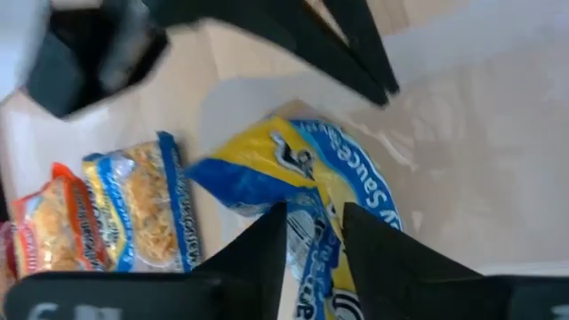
Hit the orange packet at (58, 241) from its right side, as seen in the image: would it move toward the picture's middle?
(A) yes
(B) no
-> B
For a loop over y counting up from 0 in top-left-origin pixel coordinates, which is reached first, the orange packet at (58, 241) or the blue-and-yellow noodle packet at (137, 185)?
(A) the blue-and-yellow noodle packet
(B) the orange packet
-> A
